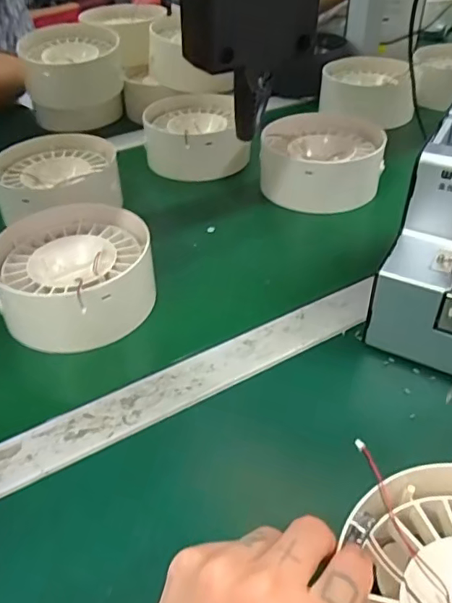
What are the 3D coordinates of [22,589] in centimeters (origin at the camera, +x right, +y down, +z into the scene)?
(-11.7, 16.5, 30.2)

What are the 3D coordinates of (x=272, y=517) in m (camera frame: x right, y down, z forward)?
(0.031, 0.146, 0.365)

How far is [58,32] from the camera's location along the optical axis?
2.589ft

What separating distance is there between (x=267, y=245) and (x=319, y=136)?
185 millimetres

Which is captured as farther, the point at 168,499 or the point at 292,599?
the point at 168,499

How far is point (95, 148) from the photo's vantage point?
652 millimetres

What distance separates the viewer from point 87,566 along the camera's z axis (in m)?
0.319

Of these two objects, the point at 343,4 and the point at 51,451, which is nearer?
the point at 51,451

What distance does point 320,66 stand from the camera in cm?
83.8

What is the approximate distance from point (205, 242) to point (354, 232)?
0.164 meters

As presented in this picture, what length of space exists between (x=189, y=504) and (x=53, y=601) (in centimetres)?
10.1

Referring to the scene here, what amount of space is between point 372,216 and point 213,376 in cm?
30.6

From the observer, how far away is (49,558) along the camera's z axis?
0.316m

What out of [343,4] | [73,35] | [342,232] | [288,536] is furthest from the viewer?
[343,4]

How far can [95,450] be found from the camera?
36.5 centimetres

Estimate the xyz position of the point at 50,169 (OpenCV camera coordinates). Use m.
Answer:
(-0.214, -0.161, 0.631)

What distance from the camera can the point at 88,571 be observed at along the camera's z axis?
31.7cm

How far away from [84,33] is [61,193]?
1.191 ft

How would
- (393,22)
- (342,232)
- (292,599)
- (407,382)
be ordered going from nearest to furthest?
(292,599) → (407,382) → (342,232) → (393,22)

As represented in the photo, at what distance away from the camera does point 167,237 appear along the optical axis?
584 millimetres

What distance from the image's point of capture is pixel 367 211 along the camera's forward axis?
24.20 inches

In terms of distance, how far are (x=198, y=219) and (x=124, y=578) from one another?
1.288 feet
